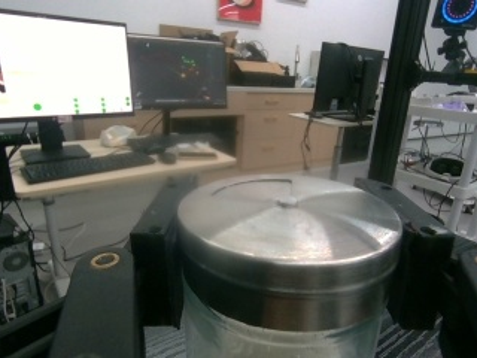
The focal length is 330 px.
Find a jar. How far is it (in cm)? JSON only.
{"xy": [288, 261], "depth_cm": 6.3}
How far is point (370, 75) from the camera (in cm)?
181.3
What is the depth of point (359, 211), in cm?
8.3
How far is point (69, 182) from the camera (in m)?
1.014
